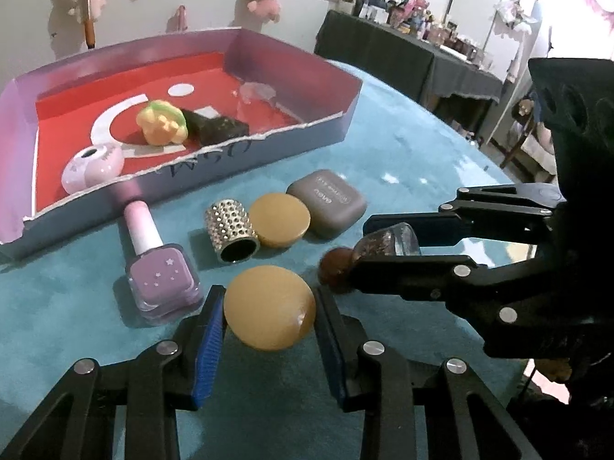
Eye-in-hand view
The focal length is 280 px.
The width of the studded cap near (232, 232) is 2.4 cm.
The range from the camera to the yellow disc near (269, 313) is 10.6 cm.
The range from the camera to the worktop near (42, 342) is 10.9 cm.
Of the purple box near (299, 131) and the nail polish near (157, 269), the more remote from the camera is the purple box.
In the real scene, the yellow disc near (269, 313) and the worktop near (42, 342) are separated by 13.0 cm, point to point.
